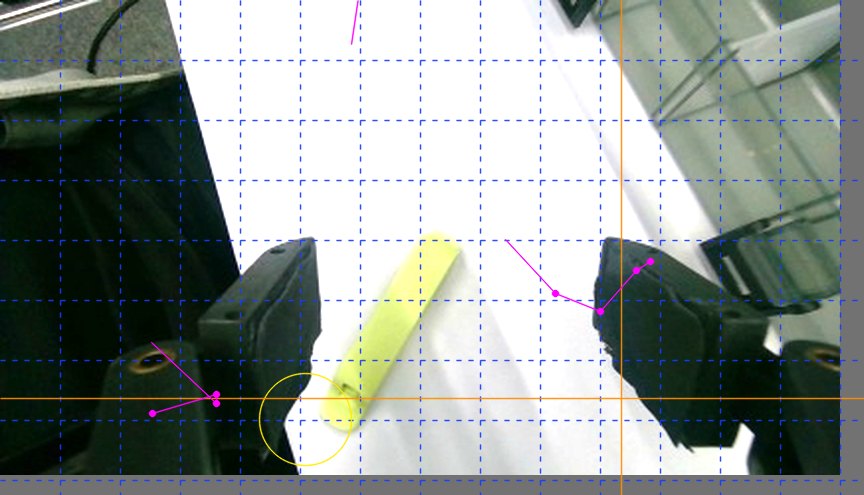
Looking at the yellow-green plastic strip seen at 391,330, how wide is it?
0.5 in
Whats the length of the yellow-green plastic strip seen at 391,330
2.7 in
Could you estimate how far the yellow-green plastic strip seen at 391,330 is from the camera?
5.1 in
